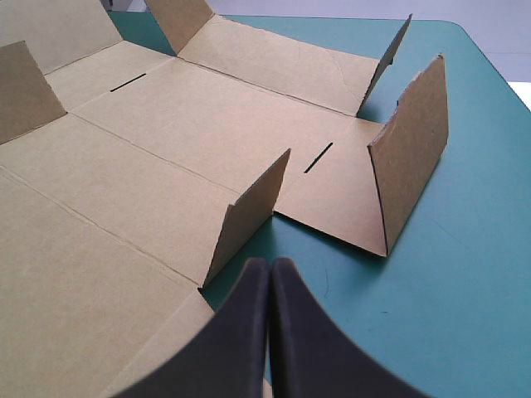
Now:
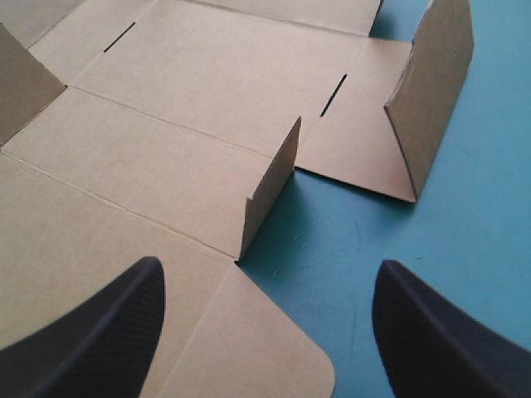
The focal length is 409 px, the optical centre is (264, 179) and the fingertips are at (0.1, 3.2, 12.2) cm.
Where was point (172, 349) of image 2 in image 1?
[109, 368]
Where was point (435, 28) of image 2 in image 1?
[417, 100]
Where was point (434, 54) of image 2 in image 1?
[414, 123]
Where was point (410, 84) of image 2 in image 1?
[392, 136]
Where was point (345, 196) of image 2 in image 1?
[319, 245]
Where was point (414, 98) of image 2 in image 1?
[394, 151]
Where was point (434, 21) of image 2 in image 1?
[417, 93]
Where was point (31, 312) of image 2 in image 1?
out of view
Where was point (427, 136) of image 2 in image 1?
[402, 194]
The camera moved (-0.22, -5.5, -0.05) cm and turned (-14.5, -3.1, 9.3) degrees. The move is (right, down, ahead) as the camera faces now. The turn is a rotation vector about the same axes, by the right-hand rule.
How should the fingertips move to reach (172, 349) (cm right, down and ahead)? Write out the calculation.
Match in image 1: (109, 368)
Lens distortion: small
Without the rotation = (109, 368) rotated by (14.5, 3.1, -9.3) degrees = (167, 270)
Parallax in y = 270 - 349 = -79 px
Pixels from centre = 270 - 179 = 91 px
Depth = (focal length × move down - pixels from centre × move ahead) / parallax = (409 × (-5.5) - 91 × (-0.05)) / (-79) = (-2249.5 - (-4.55)) / (-79) = -2244.95 / (-79) = 28.4 cm
Right of the camera = (x - centre x) × depth / focal length = (172 - 264) × 28.4 / 409 = -6.4 cm
Down from the camera = (y - centre y) × depth / focal length = (349 - 179) × 28.4 / 409 = 11.8 cm
From the fingertips = (right, down, depth) - fingertips = (-6.4, 11.8, 28.4) - (0.1, 3.2, 12.2) = (-6.5, 8.6, 16.2) cm
Between the fingers? no
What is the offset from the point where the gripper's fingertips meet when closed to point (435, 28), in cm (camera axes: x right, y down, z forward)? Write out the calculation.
Match in image 1: (417, 100)
Lens distortion: small
Without the rotation = (417, 100) rotated by (14.5, 3.1, -9.3) degrees = (433, -48)
Parallax in y = -48 - 28 = -76 px
Pixels from centre = -48 - 179 = -227 px
Depth = (focal length × move down - pixels from centre × move ahead) / parallax = (409 × (-5.5) - (-227) × (-0.05)) / (-76) = (-2249.5 - 11.35) / (-76) = -2260.85 / (-76) = 29.7 cm
Right of the camera = (x - centre x) × depth / focal length = (435 - 264) × 29.7 / 409 = 12.4 cm
Down from the camera = (y - centre y) × depth / focal length = (28 - 179) × 29.7 / 409 = -11.0 cm
From the fingertips = (right, down, depth) - fingertips = (12.4, -11.0, 29.7) - (0.1, 3.2, 12.2) = (12.3, -14.2, 17.5) cm
Between the fingers? no
